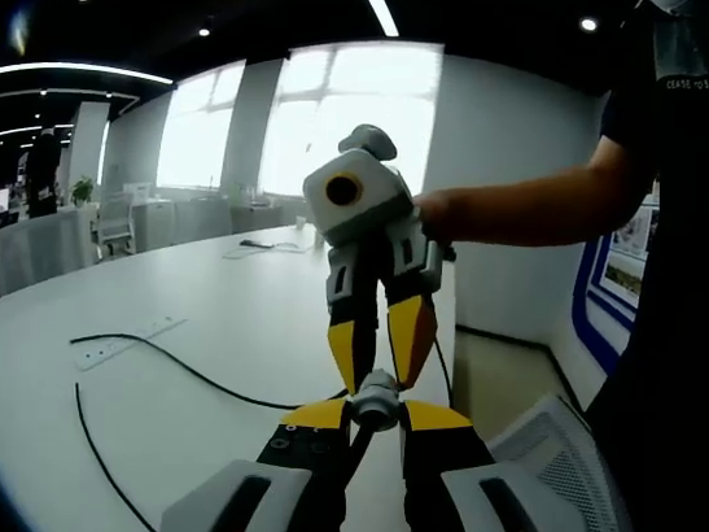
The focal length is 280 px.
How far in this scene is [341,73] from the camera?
242.4cm

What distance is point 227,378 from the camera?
0.400m

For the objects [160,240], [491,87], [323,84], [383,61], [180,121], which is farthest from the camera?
[180,121]

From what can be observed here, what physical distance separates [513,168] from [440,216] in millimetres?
2317

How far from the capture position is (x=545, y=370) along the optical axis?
1.933 metres

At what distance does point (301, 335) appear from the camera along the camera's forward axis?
58.6 centimetres

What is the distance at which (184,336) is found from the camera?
48.0 cm

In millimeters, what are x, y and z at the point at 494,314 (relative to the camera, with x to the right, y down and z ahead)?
(1336, 458, 2353)

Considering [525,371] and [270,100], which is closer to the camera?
[525,371]

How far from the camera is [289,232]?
1.766 meters

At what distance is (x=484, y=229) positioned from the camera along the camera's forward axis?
27.3 cm

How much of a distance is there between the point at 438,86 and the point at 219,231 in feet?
7.456

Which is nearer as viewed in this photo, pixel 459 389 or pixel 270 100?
pixel 459 389

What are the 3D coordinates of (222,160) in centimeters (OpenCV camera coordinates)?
(-172.7, -137.5, 308.2)

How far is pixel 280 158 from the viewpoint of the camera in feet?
9.371

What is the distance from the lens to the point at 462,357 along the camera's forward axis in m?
2.113

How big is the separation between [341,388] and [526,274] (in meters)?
2.361

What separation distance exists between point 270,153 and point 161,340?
9.471 feet

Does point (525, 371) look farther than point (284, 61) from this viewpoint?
No

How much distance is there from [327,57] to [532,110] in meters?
2.215

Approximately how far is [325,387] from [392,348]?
0.336 metres

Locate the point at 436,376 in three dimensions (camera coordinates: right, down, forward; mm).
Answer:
(160, 219, 493)

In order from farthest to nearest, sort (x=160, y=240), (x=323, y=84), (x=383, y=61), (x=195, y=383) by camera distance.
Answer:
1. (x=160, y=240)
2. (x=323, y=84)
3. (x=383, y=61)
4. (x=195, y=383)
